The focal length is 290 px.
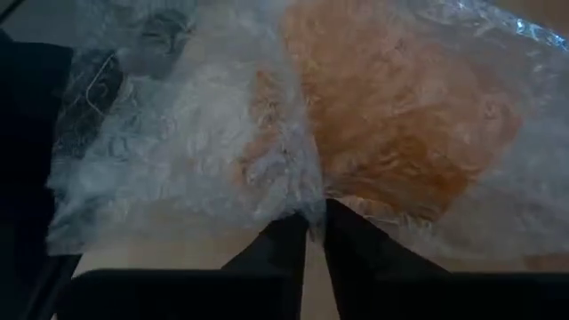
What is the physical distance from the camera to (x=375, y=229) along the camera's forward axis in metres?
0.078

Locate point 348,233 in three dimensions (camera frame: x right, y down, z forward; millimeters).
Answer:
(17, 19, 75)

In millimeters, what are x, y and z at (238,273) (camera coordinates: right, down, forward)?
(-6, 13, 34)

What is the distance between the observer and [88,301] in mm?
35

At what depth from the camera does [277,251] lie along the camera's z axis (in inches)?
2.54

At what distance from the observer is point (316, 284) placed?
151mm

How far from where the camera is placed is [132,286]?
0.034 m

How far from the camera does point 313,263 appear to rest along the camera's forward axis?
156mm

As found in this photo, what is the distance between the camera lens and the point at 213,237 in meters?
0.172

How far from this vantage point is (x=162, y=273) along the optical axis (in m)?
0.034

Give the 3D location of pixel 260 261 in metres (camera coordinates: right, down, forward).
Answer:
(-0.005, 0.021, 0.060)

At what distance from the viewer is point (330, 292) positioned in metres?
0.150
